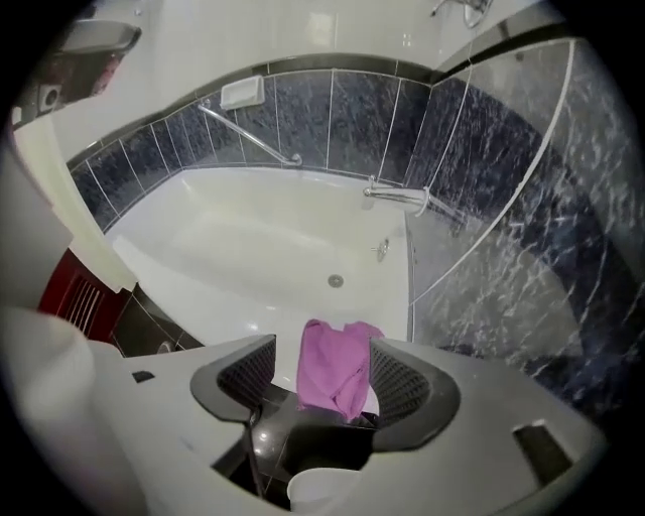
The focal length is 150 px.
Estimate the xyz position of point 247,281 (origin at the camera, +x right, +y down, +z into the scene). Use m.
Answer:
(-0.355, 0.099, 0.675)

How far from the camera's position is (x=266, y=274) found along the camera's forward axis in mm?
699

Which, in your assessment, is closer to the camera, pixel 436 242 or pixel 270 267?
pixel 436 242

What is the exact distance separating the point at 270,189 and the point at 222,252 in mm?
435

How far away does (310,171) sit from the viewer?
2.150 feet

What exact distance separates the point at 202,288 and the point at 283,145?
788mm

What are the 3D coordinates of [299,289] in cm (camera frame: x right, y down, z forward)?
(-10.1, 12.9, 66.5)

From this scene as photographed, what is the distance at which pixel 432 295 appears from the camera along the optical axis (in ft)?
0.658

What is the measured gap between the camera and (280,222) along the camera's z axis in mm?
829

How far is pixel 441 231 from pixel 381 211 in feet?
1.254

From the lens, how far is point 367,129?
45.4cm

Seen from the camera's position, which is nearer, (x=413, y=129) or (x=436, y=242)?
(x=436, y=242)

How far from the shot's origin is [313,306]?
62.5 cm

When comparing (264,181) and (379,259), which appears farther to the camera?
(264,181)

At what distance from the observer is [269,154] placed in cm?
63.5

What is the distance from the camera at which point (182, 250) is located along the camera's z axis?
0.766 metres

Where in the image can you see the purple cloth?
(334, 373)

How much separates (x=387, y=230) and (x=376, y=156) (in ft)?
1.044
